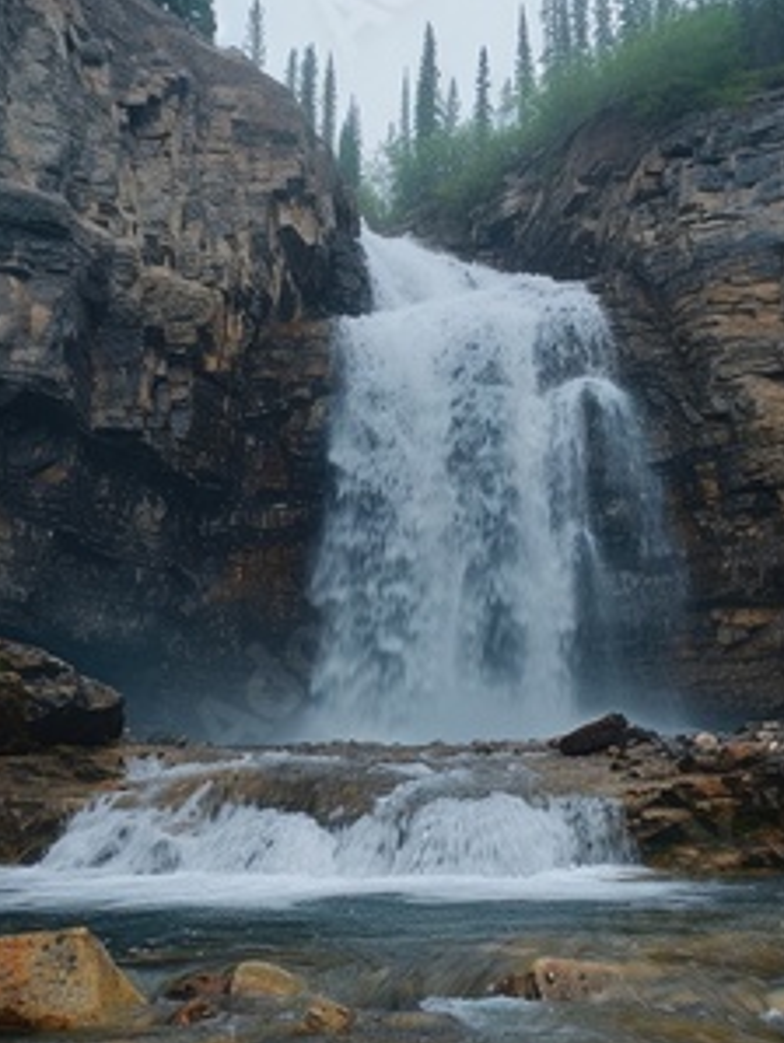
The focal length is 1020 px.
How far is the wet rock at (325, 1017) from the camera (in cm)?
604.7
